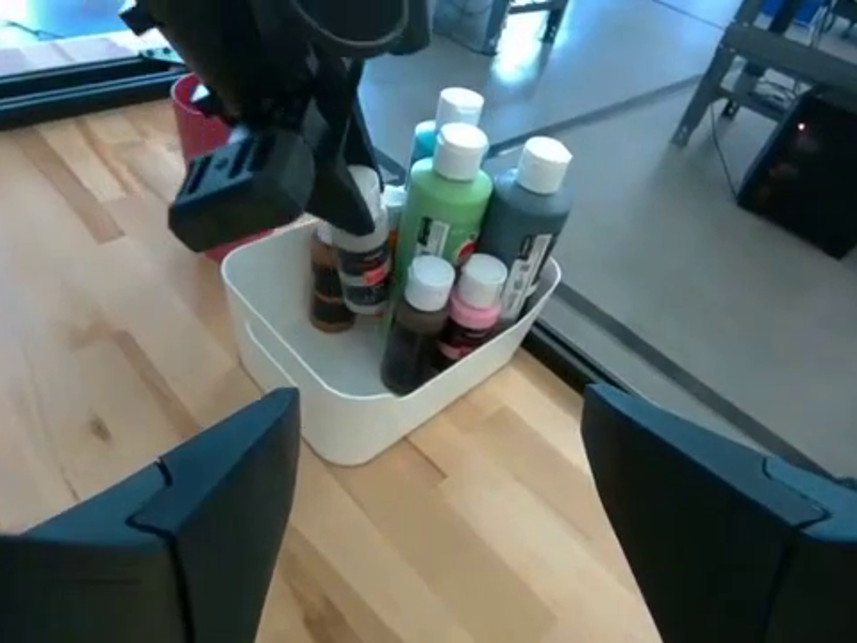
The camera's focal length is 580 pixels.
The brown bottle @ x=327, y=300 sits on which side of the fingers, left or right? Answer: Left.
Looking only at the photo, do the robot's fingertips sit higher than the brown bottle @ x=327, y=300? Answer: No.
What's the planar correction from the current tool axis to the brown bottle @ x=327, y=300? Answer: Left by 6.1 cm, down by 7.6 cm.
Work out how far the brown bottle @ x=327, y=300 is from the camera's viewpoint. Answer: About 40.2 cm.
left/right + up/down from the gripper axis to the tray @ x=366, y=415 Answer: Left by 2.8 cm, down by 10.1 cm.
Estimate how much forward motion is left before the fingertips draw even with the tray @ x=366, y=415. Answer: About 17.5 cm.
